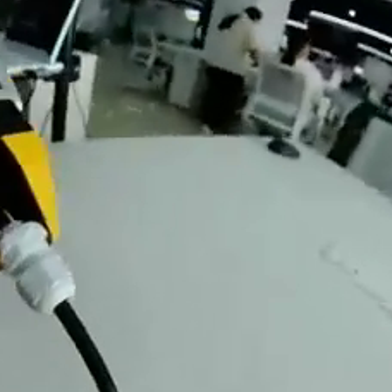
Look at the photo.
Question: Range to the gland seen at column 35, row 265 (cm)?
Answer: approximately 11 cm

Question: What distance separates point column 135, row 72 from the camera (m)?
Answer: approximately 4.91 m

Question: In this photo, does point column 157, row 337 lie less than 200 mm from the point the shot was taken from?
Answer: no

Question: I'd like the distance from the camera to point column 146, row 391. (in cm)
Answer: approximately 26 cm

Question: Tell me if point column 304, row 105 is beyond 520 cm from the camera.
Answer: no

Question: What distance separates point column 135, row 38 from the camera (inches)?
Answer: approximately 203 in

